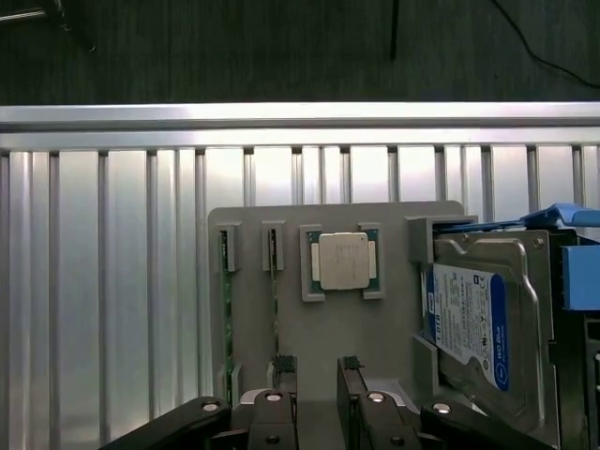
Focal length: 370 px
Prompt: Cutting a taut straight cable from the camera to each object, which object, the blue label at (497,285) or the grey holder block at (419,225), gets the longer cable? Return JSON.
Response: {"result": "the grey holder block"}

Prompt: Switching sharp focus from the blue label at (497,285) to the square silver processor chip at (342,250), should the focus distance move farther or nearer? Return JSON.
Response: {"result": "farther"}

Prompt: If the blue label at (497,285) drifted to the left in the image, would it gain clearance from the square silver processor chip at (342,250)? Return JSON.
Response: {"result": "no"}

Prompt: If you packed items into a bag while scanning the picture left to right, would the square silver processor chip at (342,250) go in after the blue label at (497,285)? Return JSON.
Response: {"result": "no"}

Prompt: If one arm comes in from the left edge of the photo and another from the right, which arm is nearer to the grey holder block at (419,225), left or right? Return JSON.
Response: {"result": "right"}

Prompt: With columns numbered from the right edge, is the column shift that would bring the grey holder block at (419,225) to the centre negative or positive? Return JSON.
Response: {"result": "positive"}

